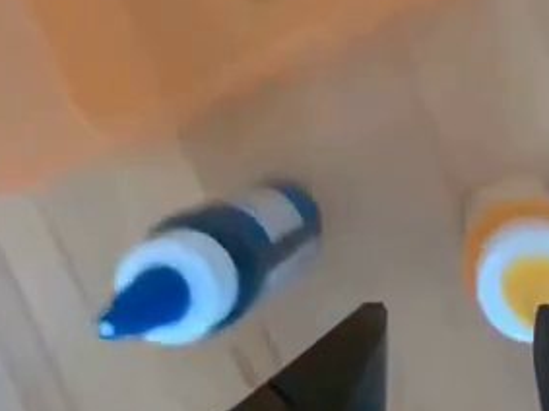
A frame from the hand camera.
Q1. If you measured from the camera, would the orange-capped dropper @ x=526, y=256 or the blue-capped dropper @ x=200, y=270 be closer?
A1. the orange-capped dropper

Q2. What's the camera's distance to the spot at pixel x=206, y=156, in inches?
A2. 10.1 in

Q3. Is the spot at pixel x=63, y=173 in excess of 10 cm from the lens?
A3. yes

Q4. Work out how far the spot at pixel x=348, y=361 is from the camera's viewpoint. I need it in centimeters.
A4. 7.6 cm

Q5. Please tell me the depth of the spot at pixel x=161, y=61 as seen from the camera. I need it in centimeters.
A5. 25.5 cm

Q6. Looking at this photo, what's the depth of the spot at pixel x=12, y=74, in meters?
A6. 0.276 m

